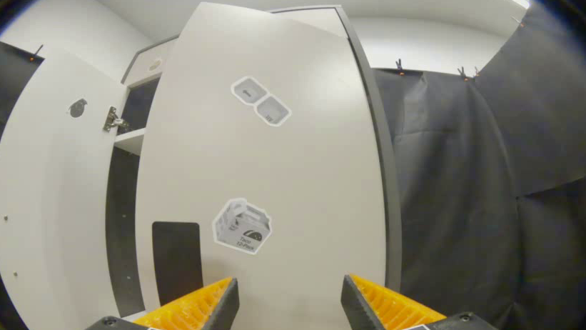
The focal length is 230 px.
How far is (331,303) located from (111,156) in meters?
0.494

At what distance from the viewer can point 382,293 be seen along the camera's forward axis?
0.107 meters

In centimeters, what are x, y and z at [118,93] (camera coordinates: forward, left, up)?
(37.0, 37.5, 19.3)

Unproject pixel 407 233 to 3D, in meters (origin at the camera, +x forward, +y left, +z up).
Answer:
(0.720, -0.420, -0.270)

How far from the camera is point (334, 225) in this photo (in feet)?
0.785

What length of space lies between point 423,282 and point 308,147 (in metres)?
0.805

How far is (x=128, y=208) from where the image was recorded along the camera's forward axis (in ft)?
1.293

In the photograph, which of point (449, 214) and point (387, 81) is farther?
point (387, 81)

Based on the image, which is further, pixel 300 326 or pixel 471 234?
pixel 471 234

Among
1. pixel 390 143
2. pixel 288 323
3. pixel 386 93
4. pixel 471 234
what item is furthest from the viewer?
pixel 386 93

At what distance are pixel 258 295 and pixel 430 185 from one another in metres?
0.783

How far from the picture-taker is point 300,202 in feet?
0.793

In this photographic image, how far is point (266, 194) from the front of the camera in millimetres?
238

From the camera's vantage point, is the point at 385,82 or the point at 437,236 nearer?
the point at 437,236

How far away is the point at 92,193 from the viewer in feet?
0.968

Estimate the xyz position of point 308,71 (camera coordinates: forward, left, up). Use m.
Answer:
(0.297, -0.023, 0.149)

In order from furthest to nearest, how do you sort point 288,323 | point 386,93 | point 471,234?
point 386,93 > point 471,234 > point 288,323

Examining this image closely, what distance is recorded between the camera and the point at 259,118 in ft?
0.861

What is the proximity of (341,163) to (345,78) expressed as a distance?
147 millimetres

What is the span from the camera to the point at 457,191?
0.717 meters

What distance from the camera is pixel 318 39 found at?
327 millimetres

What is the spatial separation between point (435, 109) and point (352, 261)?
35.63 inches

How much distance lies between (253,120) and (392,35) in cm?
127.9
